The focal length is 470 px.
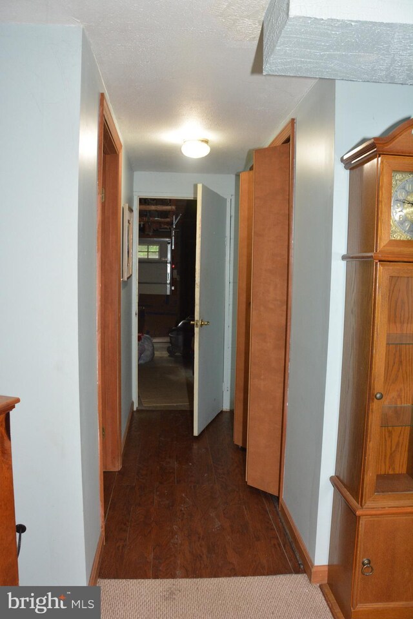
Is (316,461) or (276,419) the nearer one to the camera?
(316,461)

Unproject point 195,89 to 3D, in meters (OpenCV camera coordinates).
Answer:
(-0.06, -1.15, 2.46)

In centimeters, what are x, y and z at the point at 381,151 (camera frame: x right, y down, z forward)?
(63, -57, 170)

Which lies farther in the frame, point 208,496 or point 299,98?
point 208,496

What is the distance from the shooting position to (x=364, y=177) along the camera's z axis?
1831mm

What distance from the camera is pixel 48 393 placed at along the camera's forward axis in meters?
1.83

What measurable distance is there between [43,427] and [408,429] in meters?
1.50

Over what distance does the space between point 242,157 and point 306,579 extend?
3.11 metres

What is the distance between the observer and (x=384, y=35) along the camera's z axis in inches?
57.6

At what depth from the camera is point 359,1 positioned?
1.37 m

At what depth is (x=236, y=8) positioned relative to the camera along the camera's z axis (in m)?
1.65

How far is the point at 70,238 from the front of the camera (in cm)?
179

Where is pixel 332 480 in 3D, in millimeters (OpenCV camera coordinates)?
(548, 748, 2055)

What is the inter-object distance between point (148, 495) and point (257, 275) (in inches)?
61.6

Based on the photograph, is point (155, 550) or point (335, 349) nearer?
point (335, 349)

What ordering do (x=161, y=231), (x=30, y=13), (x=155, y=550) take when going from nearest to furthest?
(x=30, y=13) → (x=155, y=550) → (x=161, y=231)

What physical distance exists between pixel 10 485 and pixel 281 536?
179 centimetres

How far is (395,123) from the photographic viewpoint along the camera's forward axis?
2.03 m

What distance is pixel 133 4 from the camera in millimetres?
1639

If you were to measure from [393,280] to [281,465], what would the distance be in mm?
1499

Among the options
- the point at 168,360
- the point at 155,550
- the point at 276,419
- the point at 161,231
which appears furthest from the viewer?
the point at 161,231

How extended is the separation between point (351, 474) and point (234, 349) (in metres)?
2.85

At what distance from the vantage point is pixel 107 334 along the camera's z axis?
3.21 metres
